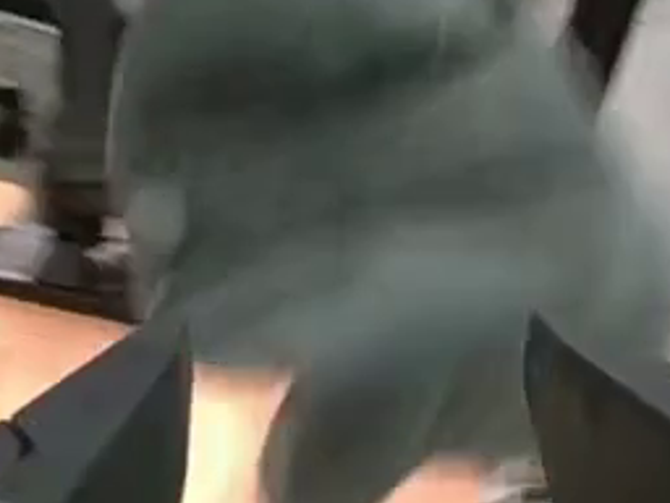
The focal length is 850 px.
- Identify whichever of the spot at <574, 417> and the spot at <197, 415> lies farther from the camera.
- the spot at <197, 415>
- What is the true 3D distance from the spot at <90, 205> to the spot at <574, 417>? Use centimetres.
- 65.7 cm
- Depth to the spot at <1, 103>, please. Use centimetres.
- 201.2 cm
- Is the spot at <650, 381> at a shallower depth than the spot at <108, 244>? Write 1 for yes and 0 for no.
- 1
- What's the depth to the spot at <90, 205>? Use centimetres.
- 70.5 cm
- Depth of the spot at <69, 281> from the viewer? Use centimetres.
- 73.4 cm
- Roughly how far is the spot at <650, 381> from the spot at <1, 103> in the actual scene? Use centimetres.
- 214.0 cm
